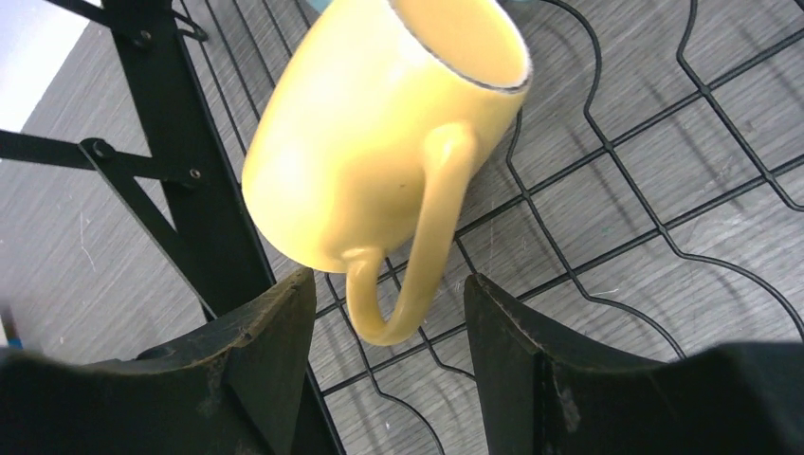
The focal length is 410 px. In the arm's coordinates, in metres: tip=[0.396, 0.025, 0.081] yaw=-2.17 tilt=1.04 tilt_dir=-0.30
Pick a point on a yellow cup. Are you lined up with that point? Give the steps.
Yellow cup: at (394, 103)
Spot straight below the gripper: (450, 278)
Error right in the image: about 0.019 m (measured parallel to the ground, though from here the point appears left of the landing spot)
Error up in the image: about 0.052 m
Image right, in the arm's axes = (cos(yaw), sin(yaw)) = (cos(-2.17), sin(-2.17)) = (-0.564, -0.826)
Image up, in the arm's axes = (-sin(yaw), cos(yaw)) = (0.826, -0.564)
Move = error right * image right + error up * image up = 0.019 * (-0.564, -0.826) + 0.052 * (0.826, -0.564) = (0.032, -0.045) m
Goal = tip + move = (0.396, 0.025) + (0.032, -0.045) = (0.428, -0.020) m
Length of the move = sqrt(0.032^2 + (-0.045)^2) = 0.055 m
Lined up (within 0.02 m)? 0.055 >= 0.02, so no
